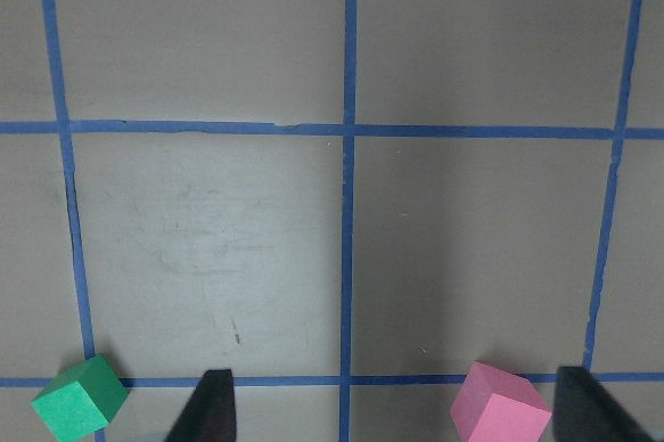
Q1. Would you need to add to the green cube at (79, 403)'s x-coordinate to reach the centre's x?
Options: no | yes
A1. yes

Q2. If a reach ended at the green cube at (79, 403) instead of the pink cube at (501, 416), which way must the arm go to fix it, right or left?
Options: left | right
A2. right

